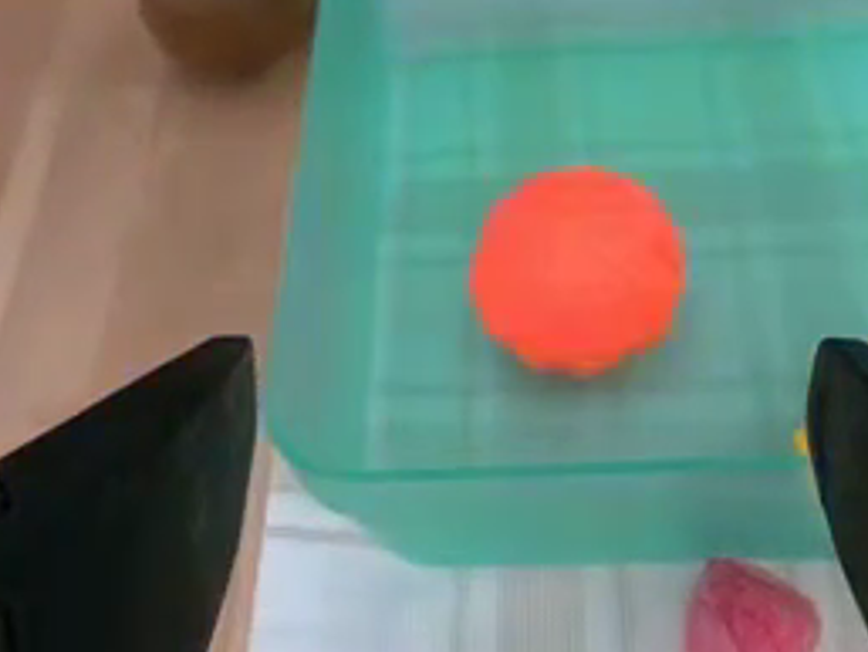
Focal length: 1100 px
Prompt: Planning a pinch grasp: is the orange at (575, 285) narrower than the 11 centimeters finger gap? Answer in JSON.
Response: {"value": true}

